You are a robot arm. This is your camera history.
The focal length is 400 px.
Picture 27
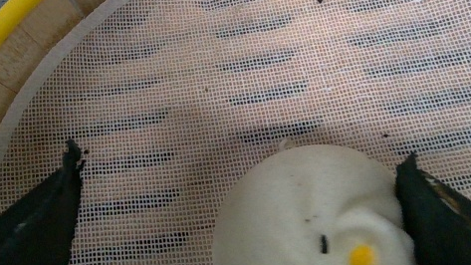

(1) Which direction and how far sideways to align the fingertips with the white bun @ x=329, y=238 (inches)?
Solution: 0.7 in to the right
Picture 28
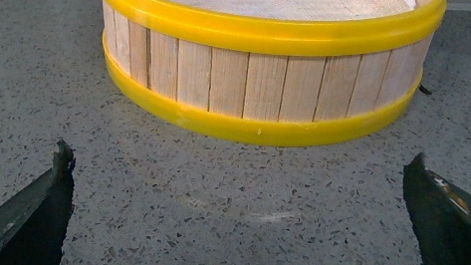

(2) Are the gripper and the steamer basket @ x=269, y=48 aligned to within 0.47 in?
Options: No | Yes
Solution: No
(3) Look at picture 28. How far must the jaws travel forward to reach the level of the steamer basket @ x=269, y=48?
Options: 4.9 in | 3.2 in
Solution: 3.2 in
